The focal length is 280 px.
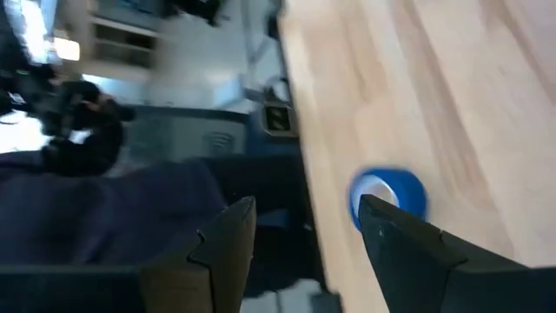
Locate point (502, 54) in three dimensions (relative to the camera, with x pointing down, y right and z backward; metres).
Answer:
(-0.065, 0.139, -0.172)

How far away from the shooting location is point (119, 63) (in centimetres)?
417.0

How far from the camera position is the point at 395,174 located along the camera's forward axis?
8.66 inches

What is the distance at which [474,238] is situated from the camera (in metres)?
0.181

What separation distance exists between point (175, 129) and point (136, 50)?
3.846 meters

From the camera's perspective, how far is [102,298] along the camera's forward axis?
36 mm

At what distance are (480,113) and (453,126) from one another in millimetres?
18

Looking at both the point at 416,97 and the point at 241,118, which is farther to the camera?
the point at 241,118

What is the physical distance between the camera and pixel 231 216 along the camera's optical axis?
0.084m

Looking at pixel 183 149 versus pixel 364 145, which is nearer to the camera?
pixel 364 145

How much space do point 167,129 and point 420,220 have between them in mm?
1132

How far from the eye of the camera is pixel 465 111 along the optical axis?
7.46 inches

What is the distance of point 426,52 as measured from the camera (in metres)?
0.216

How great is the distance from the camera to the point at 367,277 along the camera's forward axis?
25.8cm

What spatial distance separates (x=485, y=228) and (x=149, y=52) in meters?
4.868

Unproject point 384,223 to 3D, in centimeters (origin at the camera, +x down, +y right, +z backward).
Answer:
(2.0, 3.2, -8.4)

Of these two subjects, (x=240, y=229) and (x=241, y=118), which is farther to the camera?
(x=241, y=118)
